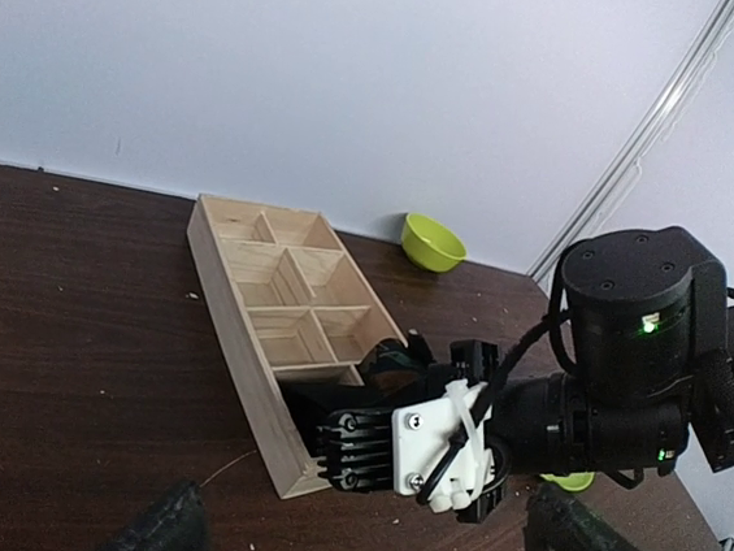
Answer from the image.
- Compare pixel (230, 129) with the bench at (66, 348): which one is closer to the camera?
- It looks like the bench at (66, 348) is nearer.
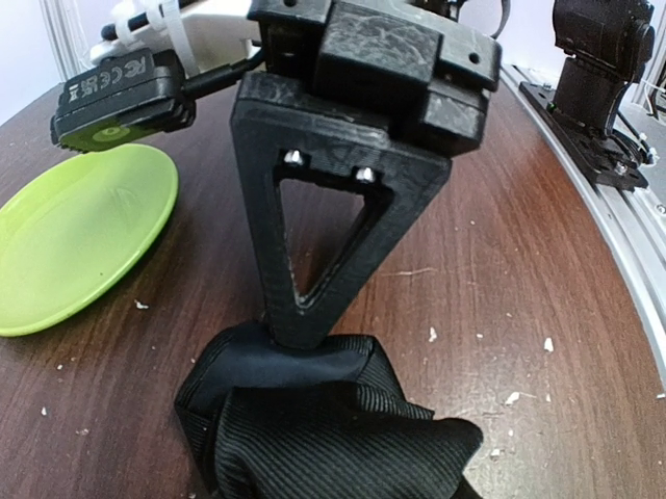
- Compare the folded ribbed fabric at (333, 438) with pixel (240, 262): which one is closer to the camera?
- It looks like the folded ribbed fabric at (333, 438) is nearer.
